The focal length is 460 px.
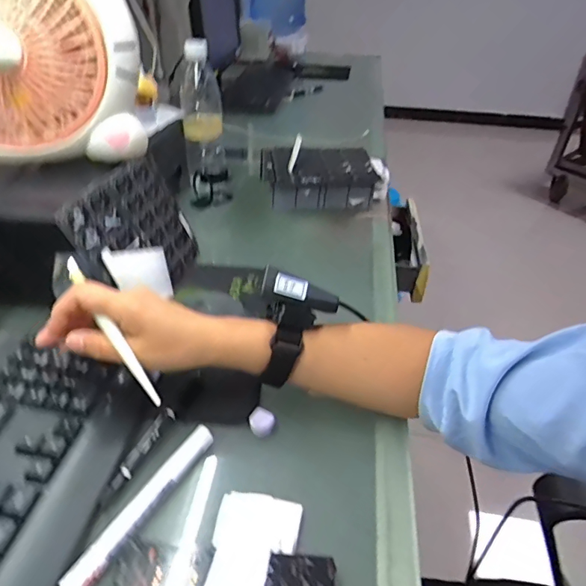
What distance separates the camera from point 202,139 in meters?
0.78

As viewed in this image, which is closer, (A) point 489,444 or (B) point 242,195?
(A) point 489,444

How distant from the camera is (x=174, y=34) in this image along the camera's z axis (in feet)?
5.43

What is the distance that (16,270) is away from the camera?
488 mm

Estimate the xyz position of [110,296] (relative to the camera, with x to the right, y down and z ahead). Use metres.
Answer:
(-0.144, 0.003, 0.364)

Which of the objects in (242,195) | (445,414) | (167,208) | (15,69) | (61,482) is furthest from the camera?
(242,195)

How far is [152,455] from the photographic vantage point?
15.06 inches

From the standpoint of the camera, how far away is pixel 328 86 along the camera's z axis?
147.6 cm

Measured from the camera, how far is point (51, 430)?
1.203ft

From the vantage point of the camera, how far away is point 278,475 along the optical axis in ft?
1.26

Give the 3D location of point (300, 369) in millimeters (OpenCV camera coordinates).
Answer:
(7, 67, 406)

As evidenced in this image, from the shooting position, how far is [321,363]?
1.325 feet

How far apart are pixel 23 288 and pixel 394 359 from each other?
0.40m

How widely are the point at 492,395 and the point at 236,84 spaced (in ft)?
4.04

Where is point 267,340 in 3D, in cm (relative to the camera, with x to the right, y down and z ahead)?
(-2.2, 4.1, 39.8)

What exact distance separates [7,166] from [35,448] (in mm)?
354

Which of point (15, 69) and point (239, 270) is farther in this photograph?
point (239, 270)

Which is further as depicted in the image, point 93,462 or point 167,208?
point 167,208

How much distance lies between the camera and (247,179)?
0.76m

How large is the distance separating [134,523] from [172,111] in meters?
0.63

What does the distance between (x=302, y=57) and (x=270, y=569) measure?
7.428 feet

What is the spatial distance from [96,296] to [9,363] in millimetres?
127

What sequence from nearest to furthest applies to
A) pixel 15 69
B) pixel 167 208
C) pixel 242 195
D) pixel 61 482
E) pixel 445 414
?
pixel 61 482
pixel 445 414
pixel 15 69
pixel 167 208
pixel 242 195
